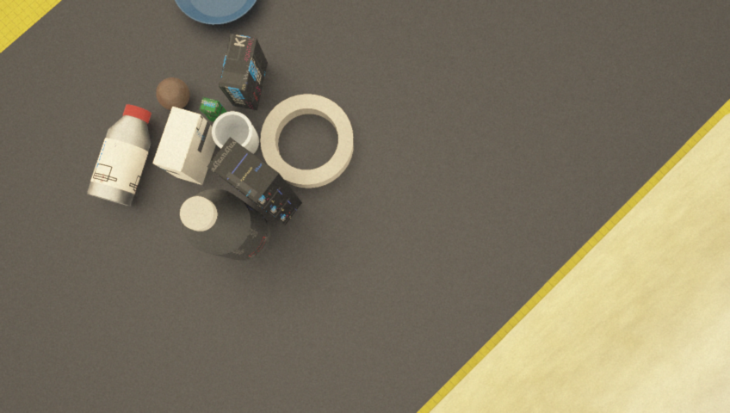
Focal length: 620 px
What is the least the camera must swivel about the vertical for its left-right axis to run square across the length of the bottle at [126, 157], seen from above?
Approx. 20 degrees.
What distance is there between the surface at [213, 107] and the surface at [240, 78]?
Approx. 2.0 inches.
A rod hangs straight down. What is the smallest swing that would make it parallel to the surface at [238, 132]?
Approx. 89 degrees.
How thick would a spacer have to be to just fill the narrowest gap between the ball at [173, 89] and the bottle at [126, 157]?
Approx. 0.6 inches.
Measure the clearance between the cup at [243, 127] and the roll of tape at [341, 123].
Approx. 0.2 inches.
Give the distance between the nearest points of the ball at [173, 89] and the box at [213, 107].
Approx. 1.1 inches.
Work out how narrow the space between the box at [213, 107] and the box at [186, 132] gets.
Approx. 0.5 inches.
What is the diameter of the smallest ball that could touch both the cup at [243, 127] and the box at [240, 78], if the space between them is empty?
Approx. 0.7 inches.
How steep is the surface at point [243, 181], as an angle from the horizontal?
Approx. 0 degrees.
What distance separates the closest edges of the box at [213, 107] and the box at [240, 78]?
Approx. 0.4 inches.
